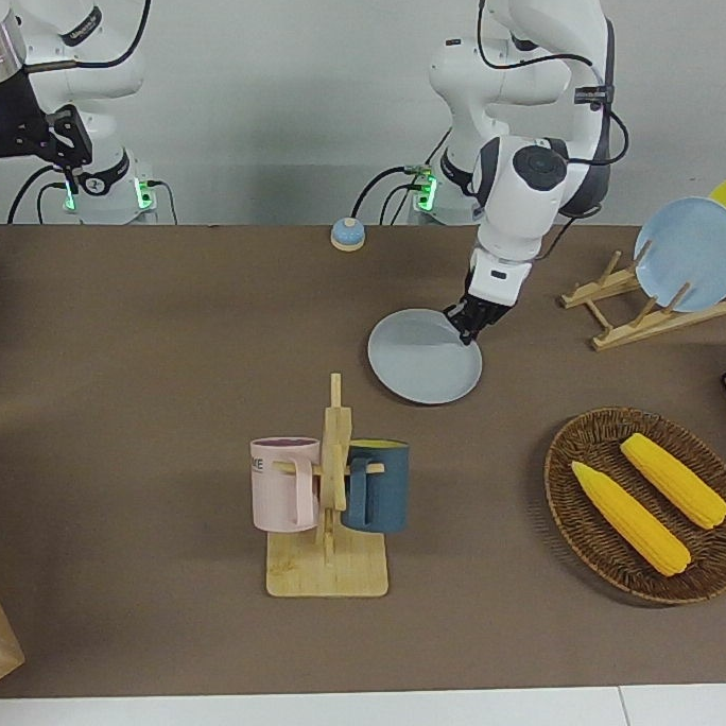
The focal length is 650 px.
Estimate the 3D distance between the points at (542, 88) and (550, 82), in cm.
1.5
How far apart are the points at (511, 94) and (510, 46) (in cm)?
8.1
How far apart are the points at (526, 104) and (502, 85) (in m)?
0.066
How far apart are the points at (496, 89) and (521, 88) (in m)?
0.045
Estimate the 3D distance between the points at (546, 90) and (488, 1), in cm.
18.7
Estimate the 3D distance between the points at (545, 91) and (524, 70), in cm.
5.7
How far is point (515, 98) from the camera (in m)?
1.174
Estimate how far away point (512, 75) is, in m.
1.144
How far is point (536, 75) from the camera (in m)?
1.135
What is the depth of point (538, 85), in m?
1.147
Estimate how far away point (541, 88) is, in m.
1.152
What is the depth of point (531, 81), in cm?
114.3
